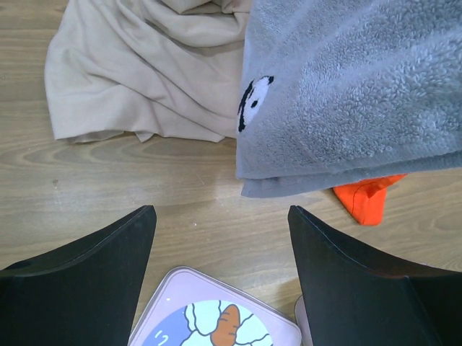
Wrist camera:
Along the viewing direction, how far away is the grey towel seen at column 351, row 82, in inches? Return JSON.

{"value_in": 4.0}

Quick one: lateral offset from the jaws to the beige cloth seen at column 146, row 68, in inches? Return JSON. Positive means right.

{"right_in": -3.5}

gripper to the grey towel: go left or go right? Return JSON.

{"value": "right"}

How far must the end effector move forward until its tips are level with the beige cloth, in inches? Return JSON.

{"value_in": 8.3}

